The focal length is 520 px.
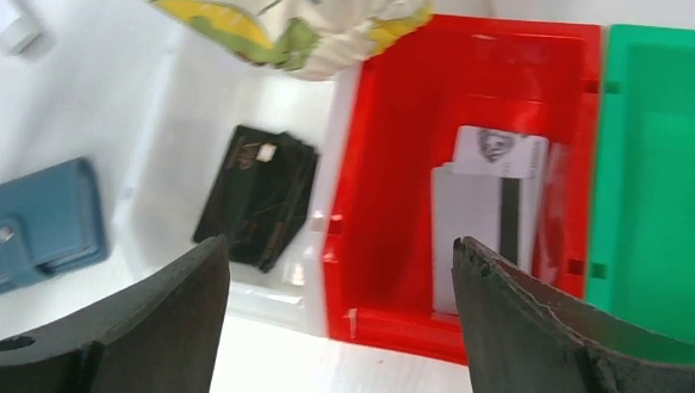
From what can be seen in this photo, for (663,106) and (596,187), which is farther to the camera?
(663,106)

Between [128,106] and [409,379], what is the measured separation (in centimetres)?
28.2

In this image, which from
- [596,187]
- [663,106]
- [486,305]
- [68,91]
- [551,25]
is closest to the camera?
[486,305]

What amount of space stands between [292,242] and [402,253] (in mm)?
72

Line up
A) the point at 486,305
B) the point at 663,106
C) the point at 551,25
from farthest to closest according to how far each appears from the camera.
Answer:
1. the point at 663,106
2. the point at 551,25
3. the point at 486,305

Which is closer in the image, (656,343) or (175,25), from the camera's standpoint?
(656,343)

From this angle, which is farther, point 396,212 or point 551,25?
point 396,212

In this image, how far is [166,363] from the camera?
9.7cm

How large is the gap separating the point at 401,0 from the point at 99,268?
28.2 centimetres

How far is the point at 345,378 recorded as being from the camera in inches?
12.38

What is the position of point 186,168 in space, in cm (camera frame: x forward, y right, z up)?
(32.8, -10.3, 1.8)

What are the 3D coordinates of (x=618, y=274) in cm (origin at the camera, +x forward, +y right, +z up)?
(29.8, 15.6, -4.5)

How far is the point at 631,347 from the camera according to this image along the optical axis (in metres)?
0.072

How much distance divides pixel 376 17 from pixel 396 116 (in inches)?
4.06

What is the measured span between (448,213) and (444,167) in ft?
0.099

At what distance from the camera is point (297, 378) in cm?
31.9

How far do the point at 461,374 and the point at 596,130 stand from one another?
157 mm

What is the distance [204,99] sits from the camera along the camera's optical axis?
0.335 metres

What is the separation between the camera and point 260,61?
22.1 centimetres

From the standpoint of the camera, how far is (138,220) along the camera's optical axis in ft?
0.947

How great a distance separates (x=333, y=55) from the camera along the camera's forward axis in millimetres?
230

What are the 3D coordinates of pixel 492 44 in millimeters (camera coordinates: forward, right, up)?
(280, 80, 83)

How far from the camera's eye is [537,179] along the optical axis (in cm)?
31.5
